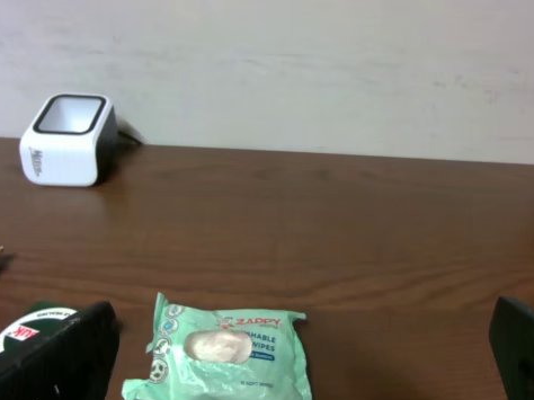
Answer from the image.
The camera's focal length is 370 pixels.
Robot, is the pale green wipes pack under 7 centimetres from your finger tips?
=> No
